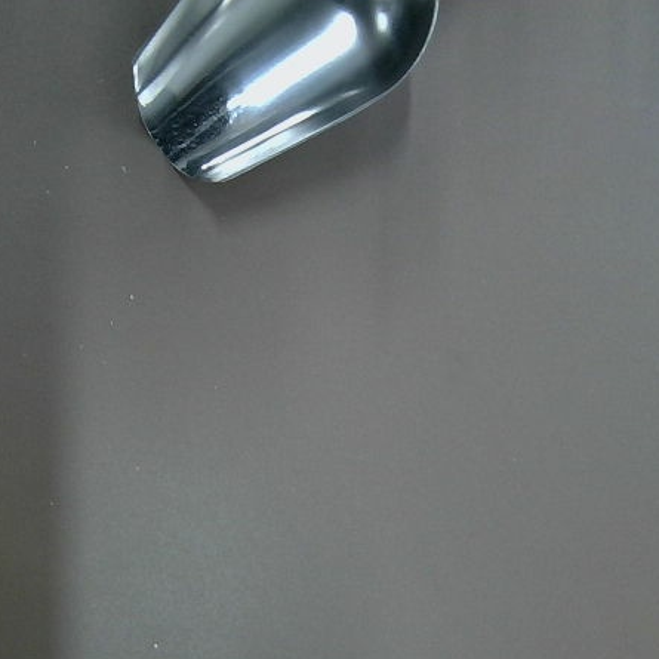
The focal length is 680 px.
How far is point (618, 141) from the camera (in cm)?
36.1
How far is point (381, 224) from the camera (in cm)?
35.3
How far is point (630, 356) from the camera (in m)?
0.371
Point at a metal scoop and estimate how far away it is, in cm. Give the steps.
Location: (242, 79)
Endpoints: (136, 90), (388, 90)
Apparent span = 388 - 136 = 252 px
Actual span ~ 11.9 cm
Depth = focal length * actual span / apparent span = 680 * 11.9 / 252 = 32.1 cm
